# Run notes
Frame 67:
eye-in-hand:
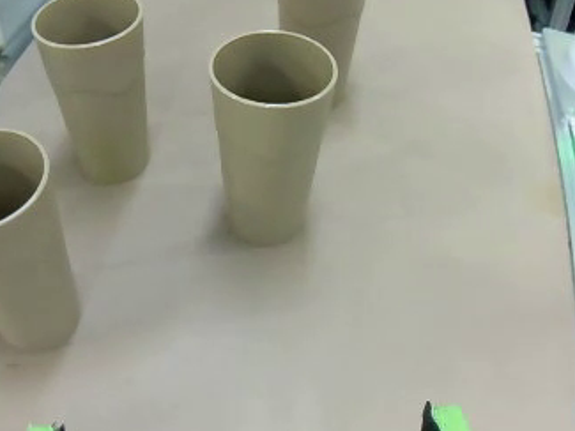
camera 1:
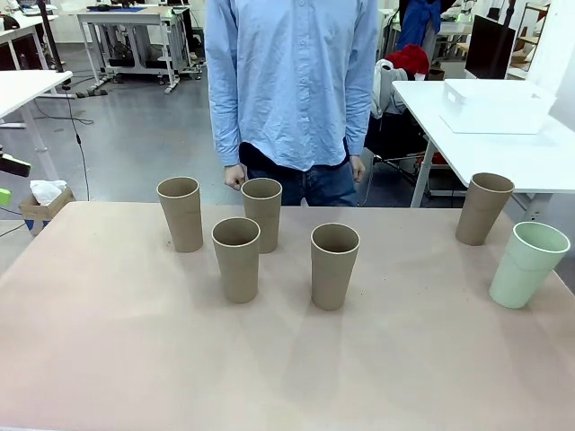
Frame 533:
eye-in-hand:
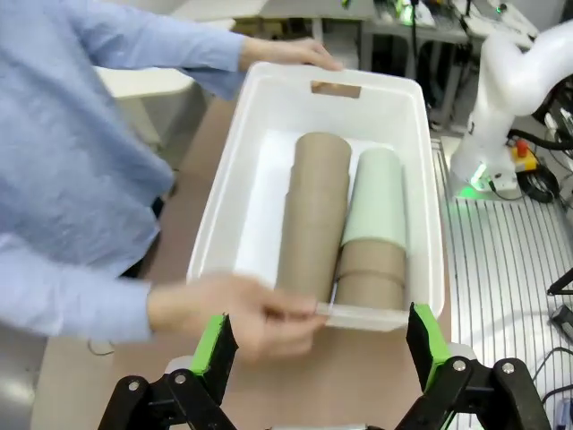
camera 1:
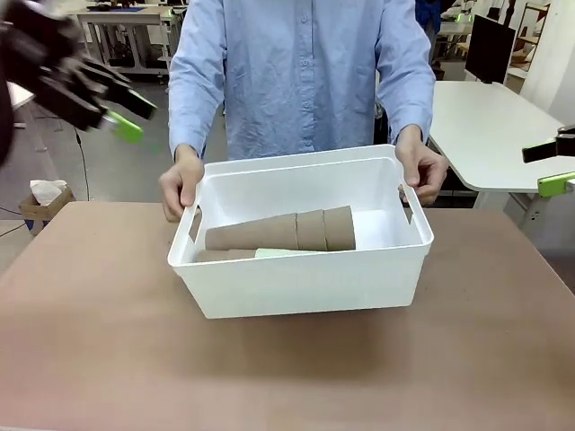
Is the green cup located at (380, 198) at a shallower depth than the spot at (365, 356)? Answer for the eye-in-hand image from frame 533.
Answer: Yes.
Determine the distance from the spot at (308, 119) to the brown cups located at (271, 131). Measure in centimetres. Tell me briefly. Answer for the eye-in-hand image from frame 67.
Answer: About 2.6 centimeters.
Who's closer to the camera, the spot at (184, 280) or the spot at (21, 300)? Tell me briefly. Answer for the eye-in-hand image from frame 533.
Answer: Closer: the spot at (21, 300)
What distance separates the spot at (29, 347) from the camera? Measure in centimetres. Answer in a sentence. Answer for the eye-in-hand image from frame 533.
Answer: The spot at (29, 347) sits about 140.3 centimeters away.
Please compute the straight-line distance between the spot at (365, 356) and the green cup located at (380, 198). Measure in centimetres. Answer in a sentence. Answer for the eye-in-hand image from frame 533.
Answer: I get 27.3 centimeters.
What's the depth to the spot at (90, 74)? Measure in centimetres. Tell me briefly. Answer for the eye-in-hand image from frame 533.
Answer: 43.7 centimeters from the camera.
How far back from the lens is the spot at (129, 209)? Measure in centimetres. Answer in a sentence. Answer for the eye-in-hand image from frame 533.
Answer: It's roughly 56.7 centimeters from the lens.
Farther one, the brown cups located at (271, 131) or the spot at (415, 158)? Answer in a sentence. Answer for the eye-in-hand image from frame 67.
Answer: The spot at (415, 158) is farther.
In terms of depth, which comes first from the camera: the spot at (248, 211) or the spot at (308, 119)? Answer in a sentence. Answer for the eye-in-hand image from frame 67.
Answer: I'd say the spot at (308, 119).
